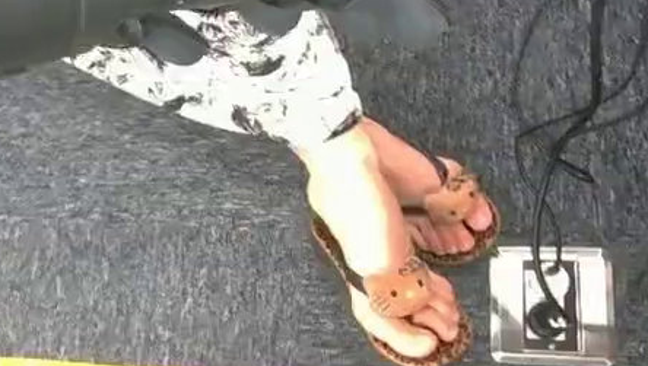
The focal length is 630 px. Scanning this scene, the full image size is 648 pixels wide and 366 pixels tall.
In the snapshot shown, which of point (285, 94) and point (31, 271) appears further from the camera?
point (31, 271)

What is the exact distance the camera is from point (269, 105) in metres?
0.548

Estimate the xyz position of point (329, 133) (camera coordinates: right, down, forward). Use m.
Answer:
(0.003, -0.041, 0.534)

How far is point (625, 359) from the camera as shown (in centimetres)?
63.3

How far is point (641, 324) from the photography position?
0.637m

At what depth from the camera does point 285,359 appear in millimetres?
691

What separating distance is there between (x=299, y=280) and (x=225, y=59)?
28.0cm

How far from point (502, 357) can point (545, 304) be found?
7.2cm

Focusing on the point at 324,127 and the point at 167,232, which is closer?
the point at 324,127

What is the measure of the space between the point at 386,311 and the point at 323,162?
5.44 inches

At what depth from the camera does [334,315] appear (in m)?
0.693

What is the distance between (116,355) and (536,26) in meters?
0.620

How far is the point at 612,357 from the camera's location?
2.083 feet

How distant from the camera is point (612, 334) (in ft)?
2.100

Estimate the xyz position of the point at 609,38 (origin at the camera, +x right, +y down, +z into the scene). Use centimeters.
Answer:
(31.3, -15.8, 71.0)

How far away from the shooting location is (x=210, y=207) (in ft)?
2.451

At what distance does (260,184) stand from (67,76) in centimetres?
31.9

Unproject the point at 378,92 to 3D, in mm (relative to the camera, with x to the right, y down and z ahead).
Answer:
(63, -105, 742)

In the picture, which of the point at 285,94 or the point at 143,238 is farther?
the point at 143,238

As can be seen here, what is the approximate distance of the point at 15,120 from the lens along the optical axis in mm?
833

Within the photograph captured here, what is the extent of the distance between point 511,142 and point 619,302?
0.201m
